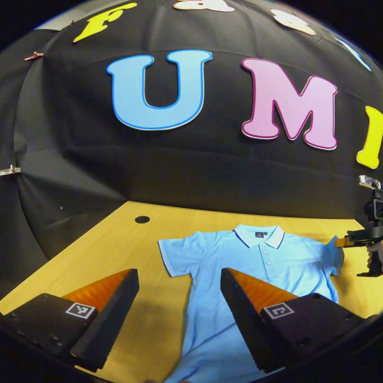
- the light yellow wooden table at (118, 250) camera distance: 39.2 centimeters
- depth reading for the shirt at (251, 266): 34.7 centimeters
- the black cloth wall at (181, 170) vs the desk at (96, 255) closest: The desk
